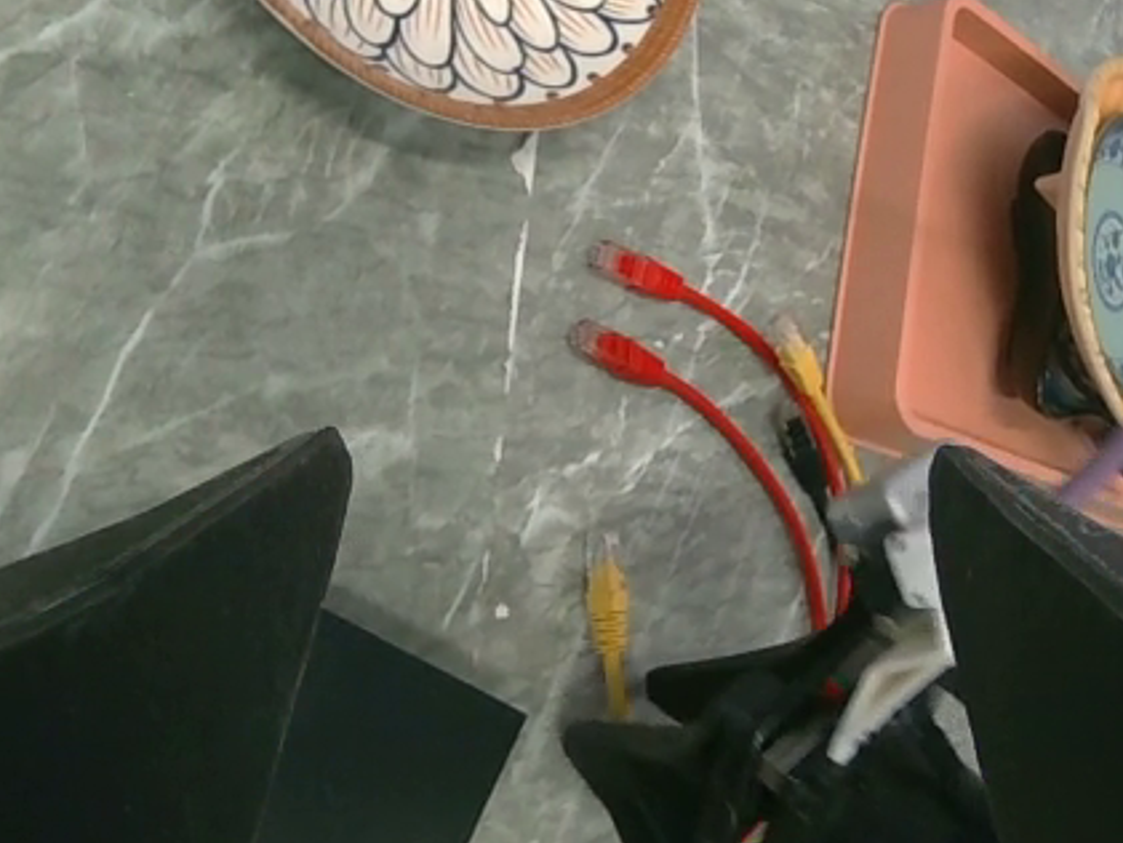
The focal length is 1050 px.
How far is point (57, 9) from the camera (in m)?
0.283
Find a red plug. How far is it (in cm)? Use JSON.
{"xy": [633, 270], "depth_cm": 40.6}
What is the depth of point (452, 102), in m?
0.325
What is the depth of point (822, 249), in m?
0.491
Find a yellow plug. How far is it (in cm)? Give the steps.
Position in the image: (609, 596)
Edge pixels: (606, 534), (606, 692)
Size in pixels = 692 - 534 = 158 px
Physical size ≈ 5.8 cm
Depth = focal length · physical size / size in pixels = 1050 · 5.8 / 158 = 38.5 cm
